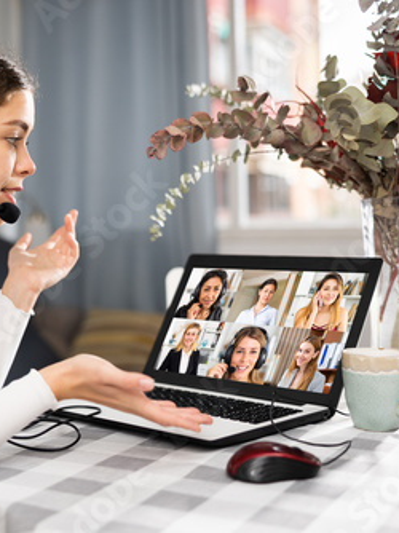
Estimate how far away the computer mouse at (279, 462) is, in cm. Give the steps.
Endpoints: (227, 463), (321, 463)
Physical size ≈ 8.9 cm
Size in pixels = 321 - 227 = 94 px
Focal length ≈ 760 px
Distance from the camera = focal length * physical size / size in pixels = 760 * 8.9 / 94 = 72.0 cm
